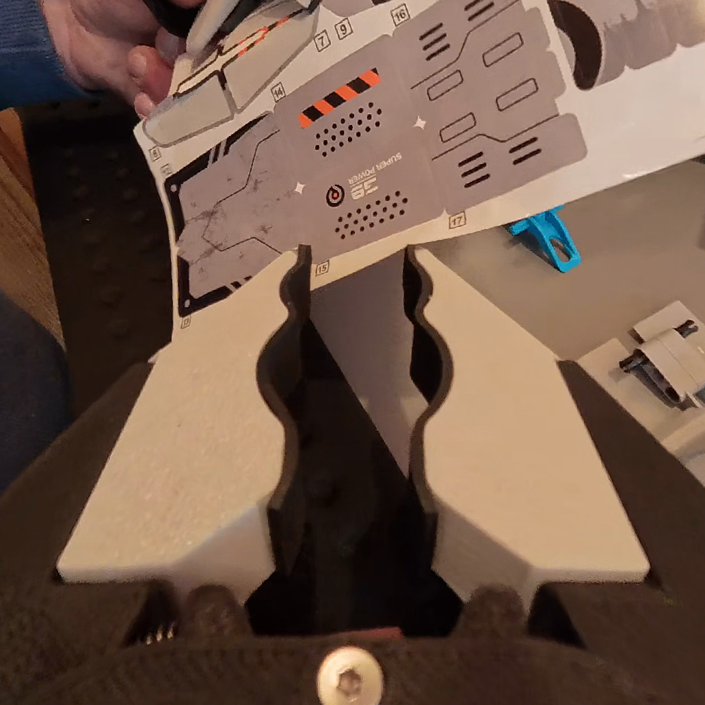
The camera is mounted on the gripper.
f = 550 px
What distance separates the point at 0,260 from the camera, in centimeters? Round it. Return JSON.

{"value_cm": 87}

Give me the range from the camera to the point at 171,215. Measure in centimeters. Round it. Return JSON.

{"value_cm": 19}

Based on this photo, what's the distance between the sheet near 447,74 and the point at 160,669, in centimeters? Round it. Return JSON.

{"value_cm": 13}

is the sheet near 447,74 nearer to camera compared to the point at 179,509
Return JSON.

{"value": false}

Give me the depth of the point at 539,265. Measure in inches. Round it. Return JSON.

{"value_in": 10}

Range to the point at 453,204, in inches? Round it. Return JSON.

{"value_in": 5}

